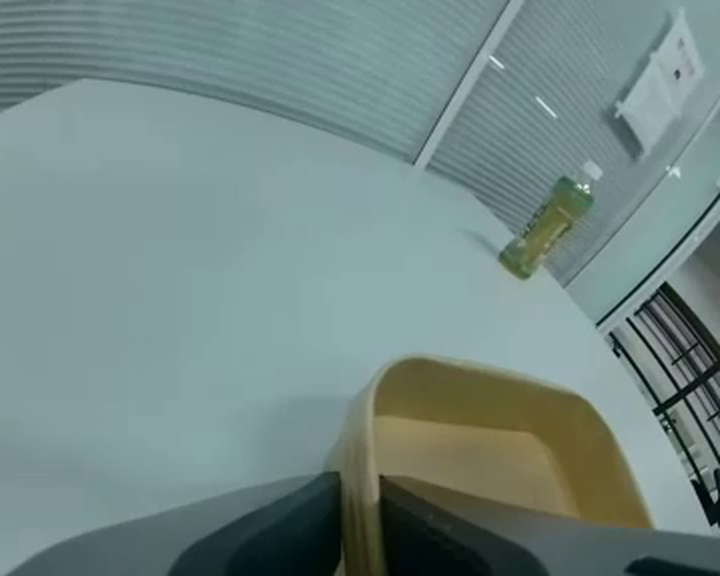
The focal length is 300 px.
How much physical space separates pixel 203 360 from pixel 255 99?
64.0 cm

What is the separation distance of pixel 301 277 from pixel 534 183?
99.6cm

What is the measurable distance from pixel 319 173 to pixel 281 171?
68 millimetres

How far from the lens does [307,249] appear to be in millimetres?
270

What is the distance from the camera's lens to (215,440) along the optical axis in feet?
0.389

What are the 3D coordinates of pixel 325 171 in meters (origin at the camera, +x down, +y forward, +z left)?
(-0.176, 0.446, 0.049)

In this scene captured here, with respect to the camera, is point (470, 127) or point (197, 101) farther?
point (470, 127)

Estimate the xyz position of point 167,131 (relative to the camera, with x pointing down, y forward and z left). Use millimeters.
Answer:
(-217, 346, 251)

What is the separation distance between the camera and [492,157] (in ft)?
2.743

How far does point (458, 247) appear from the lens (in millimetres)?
453

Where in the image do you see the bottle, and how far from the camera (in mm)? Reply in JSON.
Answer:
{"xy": [550, 225], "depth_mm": 435}

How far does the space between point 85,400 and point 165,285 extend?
0.287 feet

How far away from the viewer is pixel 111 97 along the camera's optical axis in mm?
381

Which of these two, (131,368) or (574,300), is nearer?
(131,368)

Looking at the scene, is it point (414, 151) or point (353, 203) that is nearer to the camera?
point (353, 203)

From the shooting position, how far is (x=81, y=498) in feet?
0.238

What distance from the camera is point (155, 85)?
19.45 inches

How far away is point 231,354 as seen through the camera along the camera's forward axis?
0.517ft
